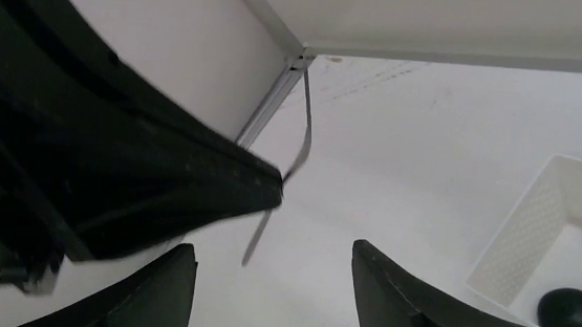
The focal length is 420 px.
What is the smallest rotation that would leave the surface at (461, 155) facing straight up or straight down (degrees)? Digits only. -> 0
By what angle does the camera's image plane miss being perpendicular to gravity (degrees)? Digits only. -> 53
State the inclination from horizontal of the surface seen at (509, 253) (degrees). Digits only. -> 89
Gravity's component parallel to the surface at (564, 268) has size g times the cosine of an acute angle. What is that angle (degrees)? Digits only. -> 88
